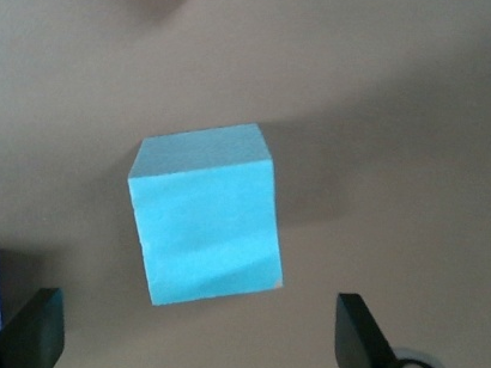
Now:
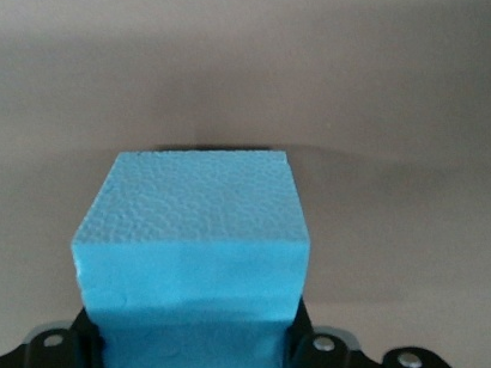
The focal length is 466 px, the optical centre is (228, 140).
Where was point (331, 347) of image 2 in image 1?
on the gripper
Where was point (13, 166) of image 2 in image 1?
[277, 329]
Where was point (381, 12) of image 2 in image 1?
[484, 175]
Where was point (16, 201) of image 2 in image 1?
[281, 350]
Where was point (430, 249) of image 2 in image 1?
out of view
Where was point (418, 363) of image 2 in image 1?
on the gripper
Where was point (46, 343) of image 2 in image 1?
on the gripper
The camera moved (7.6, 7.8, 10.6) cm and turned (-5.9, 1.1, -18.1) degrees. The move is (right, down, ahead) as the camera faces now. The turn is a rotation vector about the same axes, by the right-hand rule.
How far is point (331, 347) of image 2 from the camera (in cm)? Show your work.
Match in image 1: it moves with the camera, so can't triangulate
Depth ≈ 11.4 cm
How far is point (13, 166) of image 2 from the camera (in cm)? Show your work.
Match in image 1: (277, 329)
Lens distortion: small
Corrected for the turn = (277, 329) rotated by (5.9, -1.1, 18.1) degrees = (215, 280)
Disparity in x = 215 − 13 = 202 px
Pixels from centre = 215 − 228 = -13 px
Depth = (focal length × move right − pixels from centre × move ahead) / disparity = (466 × 7.6 − (-13) × 10.6) / 202 = (3541.6 − (-137.8)) / 202 = 3679.4 / 202 = 18.2 cm
